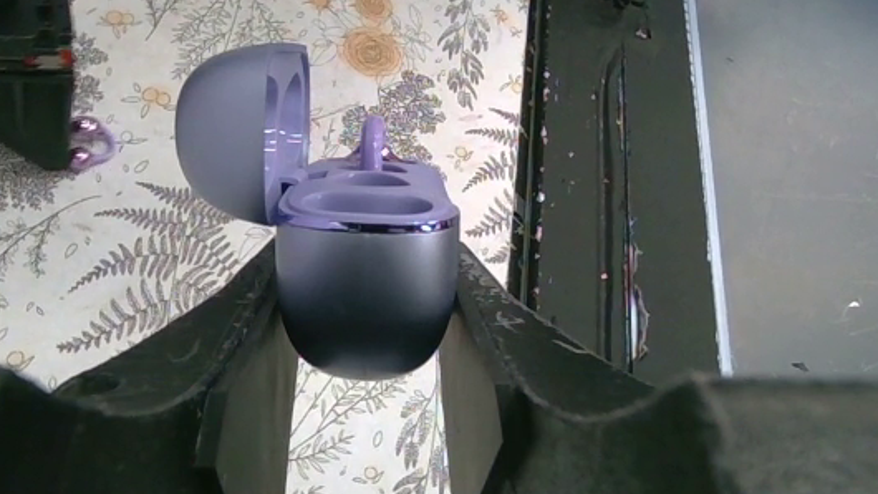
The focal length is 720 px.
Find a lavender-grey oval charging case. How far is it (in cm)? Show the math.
Pixel: (358, 209)
Edge pixels: (233, 51), (429, 357)
Size in pixels = √((429 − 233)² + (357 − 51)²) = 363 px
Actual size ≈ 5.3 cm
Distance = focal length × actual size ÷ size in pixels = 720 × 5.3 ÷ 363 = 10.5 cm
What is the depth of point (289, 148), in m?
0.111
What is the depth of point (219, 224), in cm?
39.4
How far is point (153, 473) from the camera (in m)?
0.054
